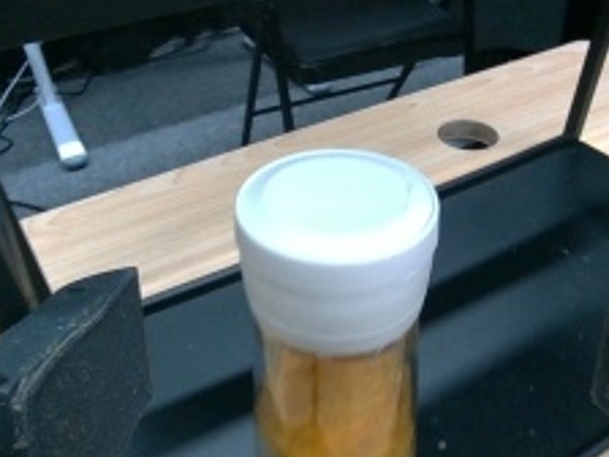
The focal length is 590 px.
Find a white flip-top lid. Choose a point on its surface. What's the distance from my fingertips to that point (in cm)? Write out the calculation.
Where the fingertips would meet: at (376, 338), depth ≈ 11.4 cm
White flip-top lid: at (335, 210), depth ≈ 15.7 cm
Ahead = object depth − fingertip depth = 15.7 − 11.4 = 4.3 cm
Right of the fingertips ≈ -0.7 cm
Down from the fingertips ≈ -3.1 cm
Distance = √(ahead² + right² + down²) = √(4.3² + (-0.7)² + (-3.1)²) = 5.3 cm
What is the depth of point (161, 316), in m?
0.325
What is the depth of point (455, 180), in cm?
40.7
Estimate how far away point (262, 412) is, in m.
0.208
